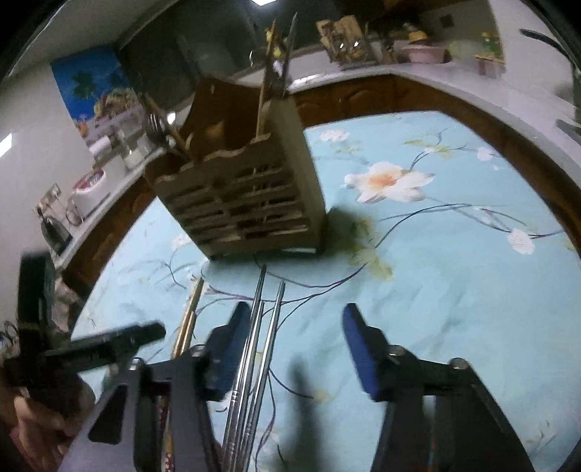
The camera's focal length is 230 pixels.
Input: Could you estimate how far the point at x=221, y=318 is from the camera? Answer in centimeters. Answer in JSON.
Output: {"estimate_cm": 18.3}
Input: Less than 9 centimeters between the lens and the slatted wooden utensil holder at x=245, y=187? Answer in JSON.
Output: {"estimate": false}
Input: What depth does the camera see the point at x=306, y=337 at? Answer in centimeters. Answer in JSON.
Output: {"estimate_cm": 14.6}
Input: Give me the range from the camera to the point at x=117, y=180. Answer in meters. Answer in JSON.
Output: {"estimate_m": 1.275}
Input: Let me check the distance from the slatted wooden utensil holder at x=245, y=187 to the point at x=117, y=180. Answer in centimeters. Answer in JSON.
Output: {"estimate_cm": 170.4}
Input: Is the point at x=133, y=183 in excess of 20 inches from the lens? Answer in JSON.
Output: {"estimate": true}
